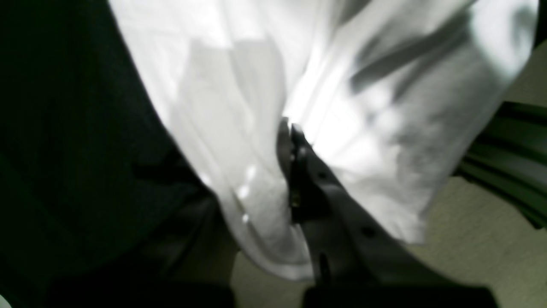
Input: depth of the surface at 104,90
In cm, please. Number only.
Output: 17.6
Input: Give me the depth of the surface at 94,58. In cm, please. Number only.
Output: 16.9
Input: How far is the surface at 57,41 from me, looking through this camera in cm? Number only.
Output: 16.4
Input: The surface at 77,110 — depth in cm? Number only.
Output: 18.0
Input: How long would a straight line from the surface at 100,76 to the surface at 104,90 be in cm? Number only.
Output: 1.0
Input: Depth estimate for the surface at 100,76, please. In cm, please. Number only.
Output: 17.3
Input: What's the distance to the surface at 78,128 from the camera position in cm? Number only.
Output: 18.4
